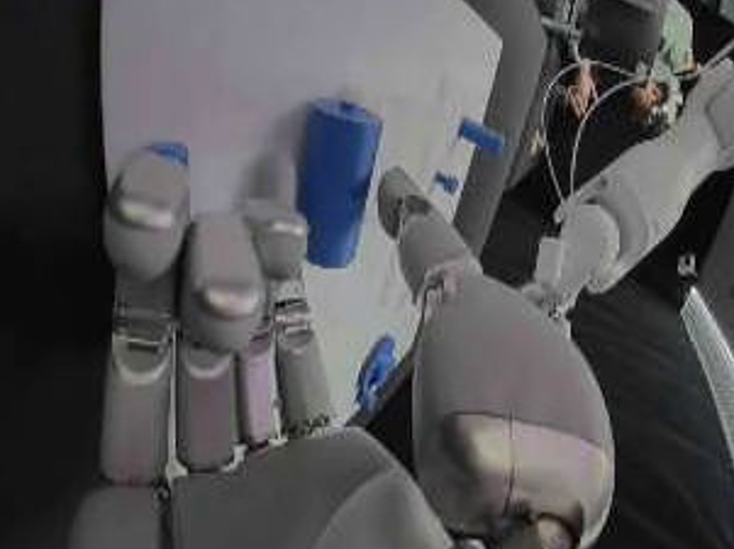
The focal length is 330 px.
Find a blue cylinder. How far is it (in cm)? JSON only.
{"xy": [340, 152], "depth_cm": 13.1}
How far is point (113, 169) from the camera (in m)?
0.090
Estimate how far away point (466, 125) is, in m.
0.284
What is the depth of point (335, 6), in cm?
13.3
